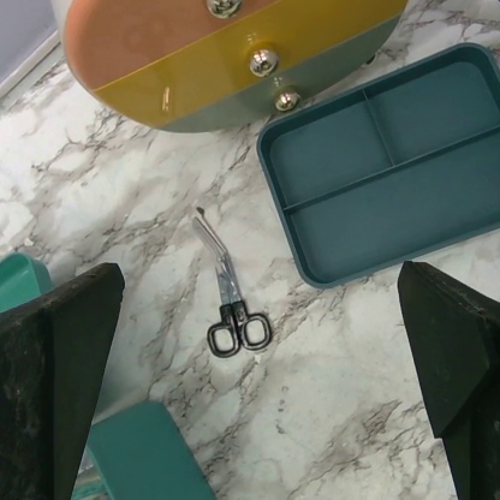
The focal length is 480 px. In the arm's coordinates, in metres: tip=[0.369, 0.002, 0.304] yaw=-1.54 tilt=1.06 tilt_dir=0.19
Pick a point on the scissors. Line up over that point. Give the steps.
Scissors: pixel (234, 316)
Where the gripper would land: (353, 280)
Gap right in the picture ≈ -0.114 m
Gap up in the picture ≈ -0.032 m
Picture right, in the arm's axes = (cos(yaw), sin(yaw)) = (cos(-1.54), sin(-1.54)) = (0.031, -1.000)
Picture up, in the arm's axes = (-sin(yaw), cos(yaw)) = (1.000, 0.031)
Move = gap right × picture right + gap up × picture up = -0.114 × (0.031, -1.000) + (-0.032) × (1.000, 0.031) = (-0.036, 0.113) m
New position = tip + move = (0.369, 0.002) + (-0.036, 0.113) = (0.333, 0.115) m
Length of the move = √((-0.036)² + 0.113²) = 0.119 m
Lined up before moving (within 0.02 m)? 0.119 ≥ 0.02, so no
